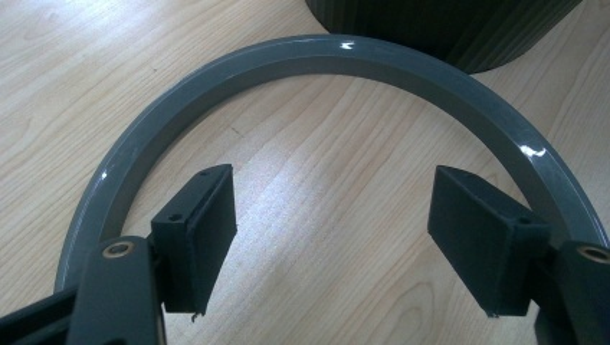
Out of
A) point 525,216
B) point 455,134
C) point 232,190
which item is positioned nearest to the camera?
point 525,216

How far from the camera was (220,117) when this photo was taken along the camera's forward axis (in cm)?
19.3

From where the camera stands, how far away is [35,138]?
18.4 centimetres

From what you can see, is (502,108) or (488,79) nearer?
(502,108)

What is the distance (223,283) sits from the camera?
156 millimetres

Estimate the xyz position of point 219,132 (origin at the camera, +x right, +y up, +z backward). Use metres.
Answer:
(-0.052, 0.024, -0.189)

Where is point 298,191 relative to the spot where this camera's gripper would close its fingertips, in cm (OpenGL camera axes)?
(-1.3, -0.3, -6.2)

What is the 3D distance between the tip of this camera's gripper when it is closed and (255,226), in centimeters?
6.8

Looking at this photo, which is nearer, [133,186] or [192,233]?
[192,233]

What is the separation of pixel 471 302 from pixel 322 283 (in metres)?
0.07

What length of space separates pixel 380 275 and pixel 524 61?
0.18 metres

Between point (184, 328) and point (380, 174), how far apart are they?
129mm

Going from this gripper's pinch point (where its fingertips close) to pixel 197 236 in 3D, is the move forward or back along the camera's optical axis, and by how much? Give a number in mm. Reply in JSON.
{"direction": "back", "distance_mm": 38}

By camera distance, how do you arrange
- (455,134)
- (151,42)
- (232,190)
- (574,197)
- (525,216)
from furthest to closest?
(151,42)
(455,134)
(574,197)
(232,190)
(525,216)

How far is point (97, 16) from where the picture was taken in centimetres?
22.1

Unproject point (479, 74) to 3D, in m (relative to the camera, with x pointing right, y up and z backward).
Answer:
(0.118, 0.066, -0.209)

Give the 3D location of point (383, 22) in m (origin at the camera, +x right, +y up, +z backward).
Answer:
(0.046, 0.088, -0.183)

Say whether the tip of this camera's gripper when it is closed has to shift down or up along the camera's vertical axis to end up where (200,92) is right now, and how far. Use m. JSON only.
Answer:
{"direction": "up", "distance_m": 0.054}

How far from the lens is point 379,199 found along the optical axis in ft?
0.57

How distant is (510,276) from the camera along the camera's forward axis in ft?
0.23

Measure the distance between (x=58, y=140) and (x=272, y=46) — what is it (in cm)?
14.0

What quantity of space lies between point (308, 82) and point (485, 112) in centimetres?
10.8

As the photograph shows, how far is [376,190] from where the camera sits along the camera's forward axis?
17.7 centimetres

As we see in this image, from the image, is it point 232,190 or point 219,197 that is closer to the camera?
point 219,197

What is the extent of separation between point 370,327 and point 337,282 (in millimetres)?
26

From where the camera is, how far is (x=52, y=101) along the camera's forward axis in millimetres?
194

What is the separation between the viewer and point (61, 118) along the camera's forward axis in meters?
0.19
